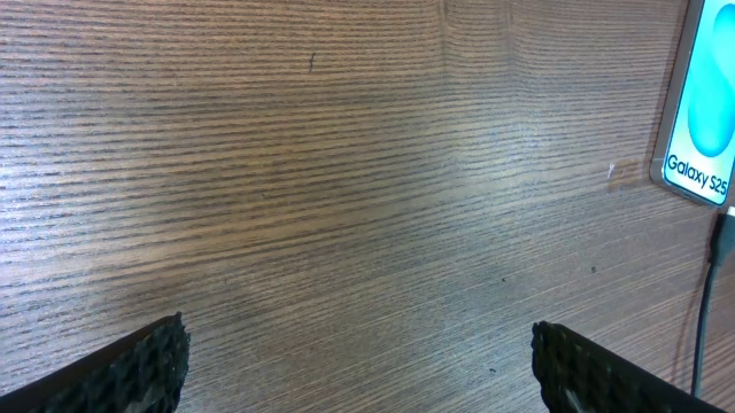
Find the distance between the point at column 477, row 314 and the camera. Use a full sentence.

Measured from the camera, the point at column 477, row 314 is 17.2 cm away.

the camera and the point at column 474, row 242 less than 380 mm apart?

Yes.

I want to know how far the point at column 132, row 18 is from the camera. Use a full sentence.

The range from the camera to the point at column 132, row 18 is 11.1 cm.

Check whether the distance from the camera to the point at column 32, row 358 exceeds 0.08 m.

Yes.

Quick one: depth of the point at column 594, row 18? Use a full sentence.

In camera coordinates, the point at column 594, row 18 has a depth of 19.1 cm.

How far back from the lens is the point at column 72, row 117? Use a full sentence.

The z-distance from the camera to the point at column 72, row 117 is 10.7 cm.

